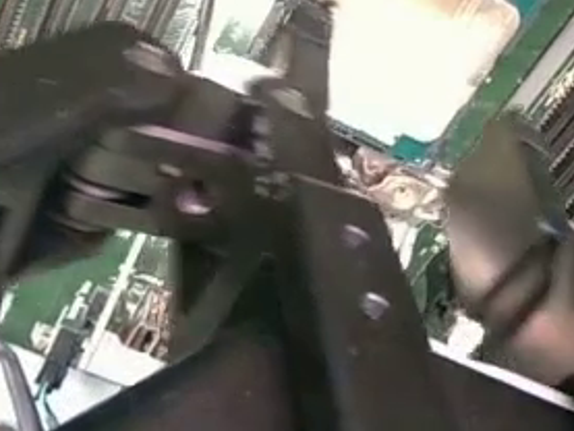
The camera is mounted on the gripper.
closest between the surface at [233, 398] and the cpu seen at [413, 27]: the surface at [233, 398]
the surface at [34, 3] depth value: 180 millimetres
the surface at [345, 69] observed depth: 178 millimetres
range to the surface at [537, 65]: 181 millimetres
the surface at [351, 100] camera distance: 183 millimetres
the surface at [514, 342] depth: 120 millimetres
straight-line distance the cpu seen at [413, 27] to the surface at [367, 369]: 113 millimetres
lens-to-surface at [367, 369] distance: 72 millimetres
